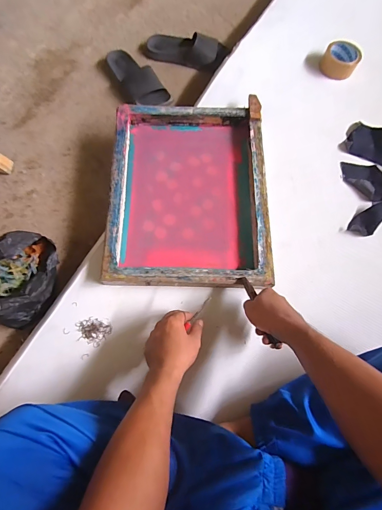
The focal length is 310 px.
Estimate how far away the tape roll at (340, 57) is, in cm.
86.3
